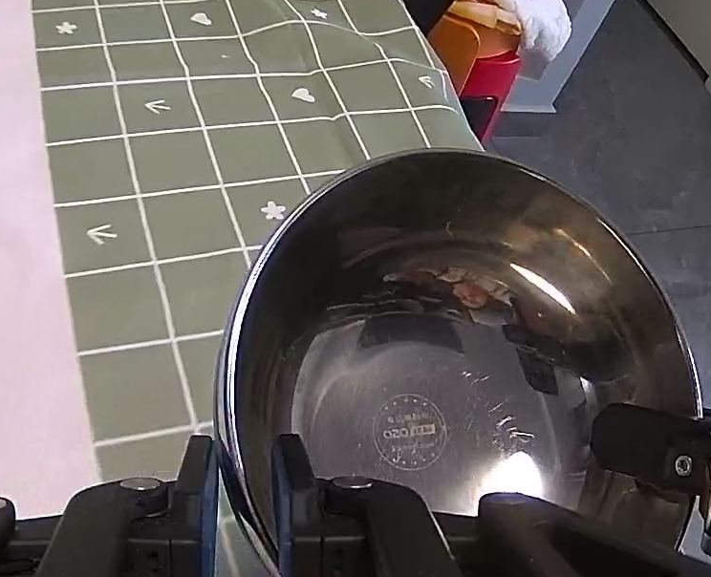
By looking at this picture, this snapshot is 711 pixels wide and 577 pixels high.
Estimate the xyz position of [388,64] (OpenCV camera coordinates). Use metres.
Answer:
(0.027, -0.166, 0.516)

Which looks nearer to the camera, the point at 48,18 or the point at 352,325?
the point at 352,325

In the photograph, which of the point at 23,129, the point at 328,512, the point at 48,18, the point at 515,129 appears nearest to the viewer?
the point at 328,512

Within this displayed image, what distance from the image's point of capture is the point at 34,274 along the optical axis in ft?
1.141

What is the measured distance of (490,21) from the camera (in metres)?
0.914

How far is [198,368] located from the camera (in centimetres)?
34.9

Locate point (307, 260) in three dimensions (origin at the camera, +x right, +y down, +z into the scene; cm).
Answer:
(-1.2, -0.7, 18.2)

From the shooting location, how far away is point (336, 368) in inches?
7.78

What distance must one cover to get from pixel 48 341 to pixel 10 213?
85 millimetres

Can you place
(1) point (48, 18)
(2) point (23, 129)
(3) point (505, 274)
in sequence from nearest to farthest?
(3) point (505, 274) → (2) point (23, 129) → (1) point (48, 18)

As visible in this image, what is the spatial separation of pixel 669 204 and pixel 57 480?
1.847m

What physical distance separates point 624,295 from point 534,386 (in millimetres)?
38

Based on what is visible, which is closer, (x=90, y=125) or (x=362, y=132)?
(x=90, y=125)

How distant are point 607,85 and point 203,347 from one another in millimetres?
2002

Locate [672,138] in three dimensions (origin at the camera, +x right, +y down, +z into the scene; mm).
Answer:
(984, -448, 2010)

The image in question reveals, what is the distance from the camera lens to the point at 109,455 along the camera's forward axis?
0.310 meters

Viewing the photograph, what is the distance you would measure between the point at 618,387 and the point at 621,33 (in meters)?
2.437

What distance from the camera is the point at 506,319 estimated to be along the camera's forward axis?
214 millimetres

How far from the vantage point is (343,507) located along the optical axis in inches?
4.33

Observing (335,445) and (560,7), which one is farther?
(560,7)

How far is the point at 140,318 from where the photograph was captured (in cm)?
35.3

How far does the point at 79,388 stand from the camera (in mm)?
323

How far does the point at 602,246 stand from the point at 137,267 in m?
0.254
